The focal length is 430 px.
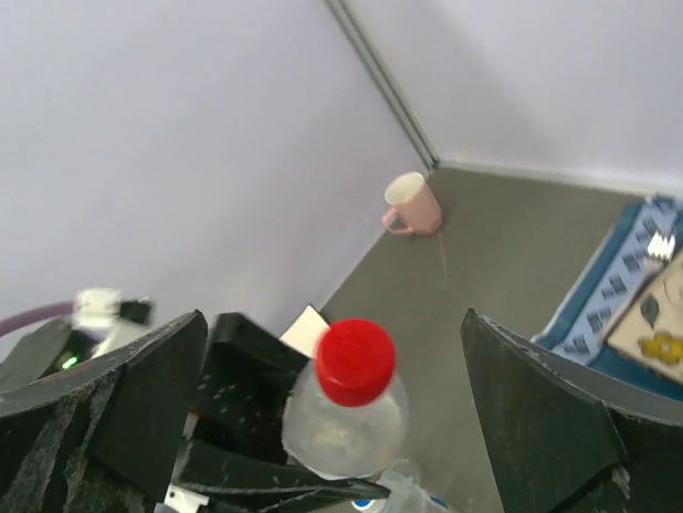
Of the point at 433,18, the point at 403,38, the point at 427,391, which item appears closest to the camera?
the point at 427,391

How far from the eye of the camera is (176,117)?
2.418 ft

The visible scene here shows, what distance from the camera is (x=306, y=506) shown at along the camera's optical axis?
0.267 m

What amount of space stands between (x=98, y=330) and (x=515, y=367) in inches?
8.64

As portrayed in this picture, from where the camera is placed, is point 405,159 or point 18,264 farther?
point 405,159

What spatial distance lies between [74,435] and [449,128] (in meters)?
0.957

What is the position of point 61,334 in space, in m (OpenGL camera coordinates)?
(-0.169, -0.047, -0.260)

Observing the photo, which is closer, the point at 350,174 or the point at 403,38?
the point at 403,38

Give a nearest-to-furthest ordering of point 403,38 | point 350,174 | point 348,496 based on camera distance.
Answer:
point 348,496 < point 403,38 < point 350,174

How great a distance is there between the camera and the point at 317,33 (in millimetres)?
834

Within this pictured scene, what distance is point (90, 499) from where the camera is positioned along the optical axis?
0.080m

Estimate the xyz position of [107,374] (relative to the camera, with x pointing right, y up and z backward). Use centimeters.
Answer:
(-4.8, -2.4, -8.8)

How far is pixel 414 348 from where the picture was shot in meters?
0.727

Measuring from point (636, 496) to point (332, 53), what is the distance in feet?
2.996

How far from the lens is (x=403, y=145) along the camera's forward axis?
3.344ft

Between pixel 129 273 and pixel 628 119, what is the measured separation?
83.6 cm

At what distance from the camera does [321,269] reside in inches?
38.53

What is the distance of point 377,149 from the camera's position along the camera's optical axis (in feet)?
3.217

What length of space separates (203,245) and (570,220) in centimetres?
65.0

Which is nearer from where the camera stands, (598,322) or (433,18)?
(598,322)

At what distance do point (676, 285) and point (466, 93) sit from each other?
48.0 cm

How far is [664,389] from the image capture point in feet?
1.584

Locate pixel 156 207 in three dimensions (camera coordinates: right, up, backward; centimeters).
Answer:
(-32.2, 8.6, -75.6)
